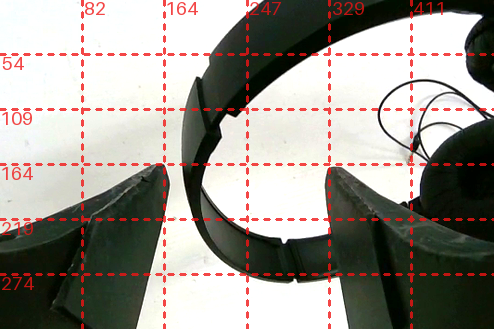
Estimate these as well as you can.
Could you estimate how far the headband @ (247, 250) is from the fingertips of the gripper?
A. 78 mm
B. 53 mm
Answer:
B.
